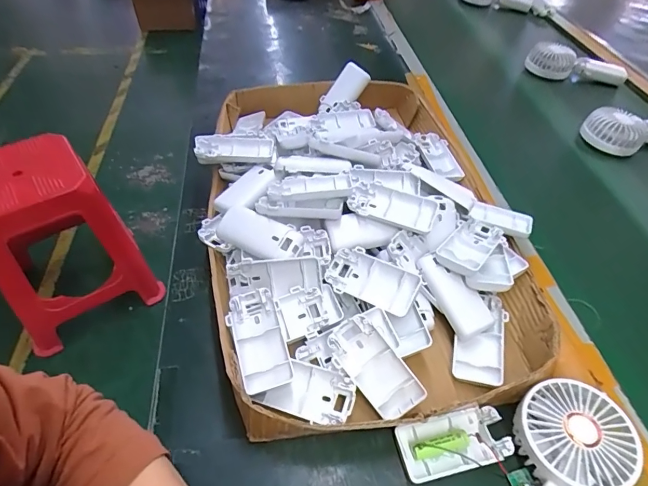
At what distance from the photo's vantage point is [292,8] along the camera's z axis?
3.450 ft

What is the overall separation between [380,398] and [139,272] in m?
1.028

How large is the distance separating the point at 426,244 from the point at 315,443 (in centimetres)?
22.9

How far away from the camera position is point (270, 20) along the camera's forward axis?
98.9cm

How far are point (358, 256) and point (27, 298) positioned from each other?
1.009 meters

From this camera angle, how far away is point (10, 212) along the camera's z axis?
0.883 m

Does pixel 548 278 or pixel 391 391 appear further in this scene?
pixel 548 278

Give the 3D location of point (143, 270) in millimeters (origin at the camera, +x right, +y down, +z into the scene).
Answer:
(-528, 81, 1211)

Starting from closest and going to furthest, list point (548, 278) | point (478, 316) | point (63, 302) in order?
point (478, 316) → point (548, 278) → point (63, 302)

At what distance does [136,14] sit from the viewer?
2.188 metres

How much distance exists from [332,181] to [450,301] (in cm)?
19.3

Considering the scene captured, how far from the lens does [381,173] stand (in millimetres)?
493

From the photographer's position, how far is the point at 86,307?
1.184m

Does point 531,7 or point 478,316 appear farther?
point 531,7

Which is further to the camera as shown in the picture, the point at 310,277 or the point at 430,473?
the point at 310,277

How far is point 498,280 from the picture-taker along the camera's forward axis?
1.356 ft

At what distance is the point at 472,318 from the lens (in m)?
0.413

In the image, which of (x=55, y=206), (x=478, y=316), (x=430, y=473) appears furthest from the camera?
(x=55, y=206)

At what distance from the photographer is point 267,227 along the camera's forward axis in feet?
1.467

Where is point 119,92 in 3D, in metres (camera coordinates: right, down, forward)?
(-0.886, -0.653, 1.796)

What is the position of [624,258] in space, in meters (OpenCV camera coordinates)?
(0.417, 0.022, 0.576)

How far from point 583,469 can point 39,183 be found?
110.5 cm

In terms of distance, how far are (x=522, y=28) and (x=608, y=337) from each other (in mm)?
884
